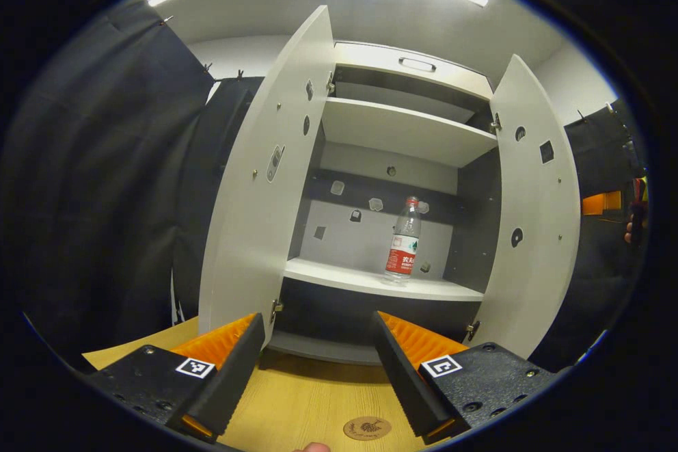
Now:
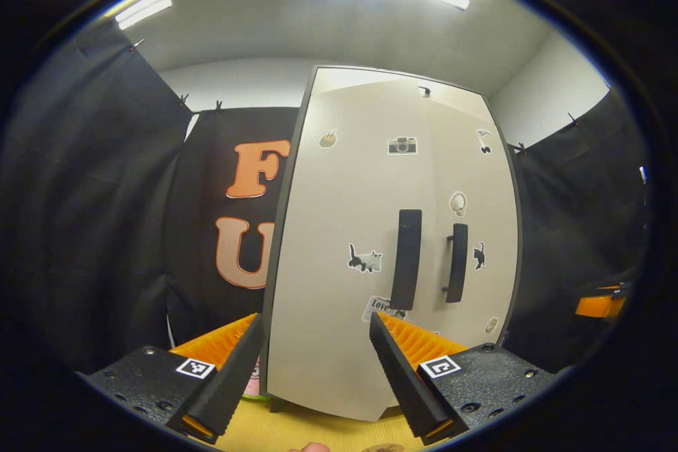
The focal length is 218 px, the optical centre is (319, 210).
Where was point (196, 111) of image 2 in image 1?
[218, 79]
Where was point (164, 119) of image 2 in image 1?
[188, 83]
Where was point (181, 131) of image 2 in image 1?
[203, 95]
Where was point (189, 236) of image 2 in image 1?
[203, 191]
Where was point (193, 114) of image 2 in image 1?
[215, 81]
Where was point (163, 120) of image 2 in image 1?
[187, 84]
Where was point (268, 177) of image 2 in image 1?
hidden
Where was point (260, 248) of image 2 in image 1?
hidden
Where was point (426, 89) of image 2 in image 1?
[432, 66]
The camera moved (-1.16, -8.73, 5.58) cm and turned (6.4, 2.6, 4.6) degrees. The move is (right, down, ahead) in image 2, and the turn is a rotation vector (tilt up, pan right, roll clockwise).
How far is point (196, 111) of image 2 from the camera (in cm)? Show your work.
In image 1: (218, 79)
Lens distortion: too large to triangulate
Depth by eye ≈ 104.4 cm
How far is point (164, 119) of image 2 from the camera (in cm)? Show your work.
In image 1: (188, 83)
Lens distortion: too large to triangulate
Depth by eye ≈ 74.2 cm
